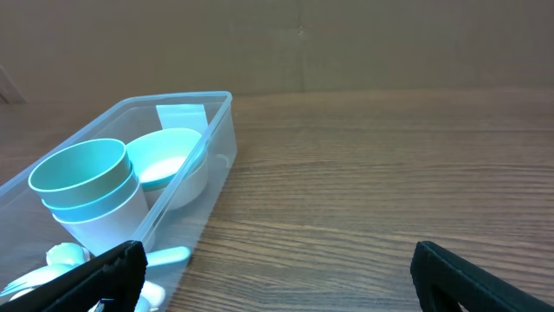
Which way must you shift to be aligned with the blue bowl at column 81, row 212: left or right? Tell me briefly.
The blue bowl at column 81, row 212? left.

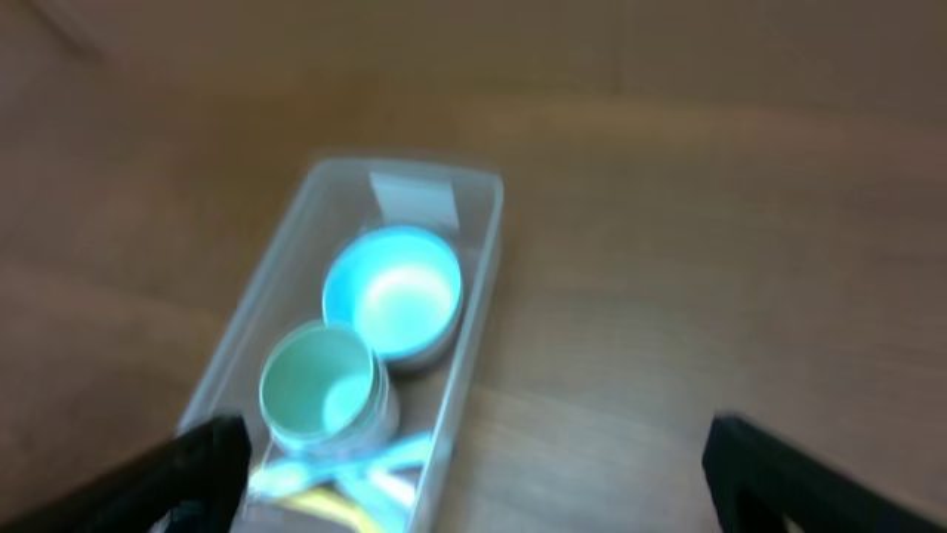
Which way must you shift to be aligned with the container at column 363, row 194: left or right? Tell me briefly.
The container at column 363, row 194? left.

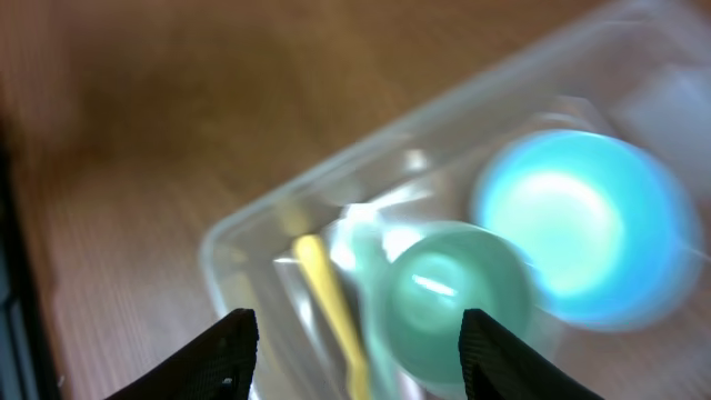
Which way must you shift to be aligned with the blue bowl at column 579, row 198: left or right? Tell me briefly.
The blue bowl? right.

